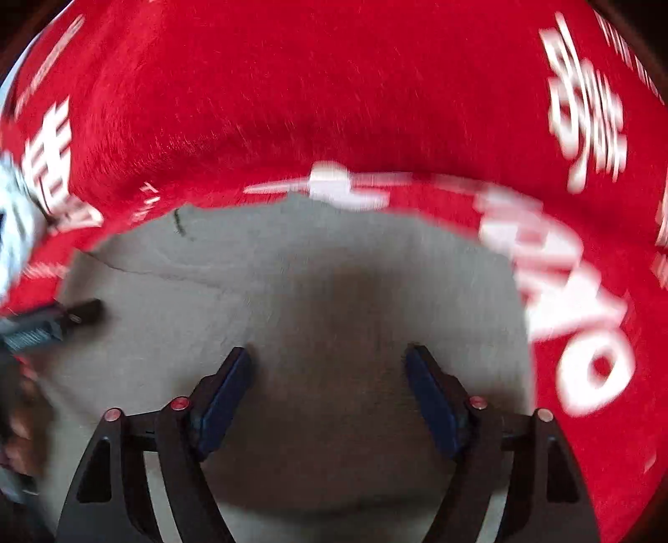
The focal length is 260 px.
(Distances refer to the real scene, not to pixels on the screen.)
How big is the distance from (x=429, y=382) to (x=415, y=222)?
0.12 meters

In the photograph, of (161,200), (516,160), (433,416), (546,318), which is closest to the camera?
(433,416)

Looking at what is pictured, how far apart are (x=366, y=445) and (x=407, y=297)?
0.08 m

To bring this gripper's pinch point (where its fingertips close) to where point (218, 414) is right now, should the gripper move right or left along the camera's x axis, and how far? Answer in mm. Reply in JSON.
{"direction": "left", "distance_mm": 40}

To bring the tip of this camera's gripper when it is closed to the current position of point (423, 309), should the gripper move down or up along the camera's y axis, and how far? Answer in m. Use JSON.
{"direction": "up", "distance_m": 0.023}

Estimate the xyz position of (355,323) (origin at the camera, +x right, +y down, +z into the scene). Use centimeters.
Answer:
(1.4, 2.0, 13.2)

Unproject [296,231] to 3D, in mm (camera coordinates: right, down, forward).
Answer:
(-23, -39, 181)

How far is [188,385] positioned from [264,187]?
0.684 feet

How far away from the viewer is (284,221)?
19.0cm

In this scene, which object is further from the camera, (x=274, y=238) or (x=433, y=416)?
(x=274, y=238)

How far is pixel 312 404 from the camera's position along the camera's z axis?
0.11 meters

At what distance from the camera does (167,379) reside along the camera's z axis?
0.12 metres

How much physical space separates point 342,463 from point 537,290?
174mm

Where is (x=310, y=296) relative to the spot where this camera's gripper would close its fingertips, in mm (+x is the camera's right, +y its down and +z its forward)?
(-11, -30, 17)

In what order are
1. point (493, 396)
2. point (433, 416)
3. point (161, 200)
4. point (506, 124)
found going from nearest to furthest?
point (433, 416), point (493, 396), point (506, 124), point (161, 200)

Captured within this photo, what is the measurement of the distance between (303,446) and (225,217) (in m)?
0.19

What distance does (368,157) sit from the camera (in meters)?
0.22

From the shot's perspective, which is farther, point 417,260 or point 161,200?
point 161,200

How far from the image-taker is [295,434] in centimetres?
10.1

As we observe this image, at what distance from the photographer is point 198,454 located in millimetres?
57

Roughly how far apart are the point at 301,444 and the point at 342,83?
23.8 centimetres

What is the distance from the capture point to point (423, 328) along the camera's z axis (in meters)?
0.13

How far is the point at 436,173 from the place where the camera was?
0.758ft

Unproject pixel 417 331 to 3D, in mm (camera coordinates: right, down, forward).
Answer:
(46, 24, 125)

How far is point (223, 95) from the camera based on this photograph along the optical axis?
168mm

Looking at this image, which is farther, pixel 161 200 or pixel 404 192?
pixel 161 200

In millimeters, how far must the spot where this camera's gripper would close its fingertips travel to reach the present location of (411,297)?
55
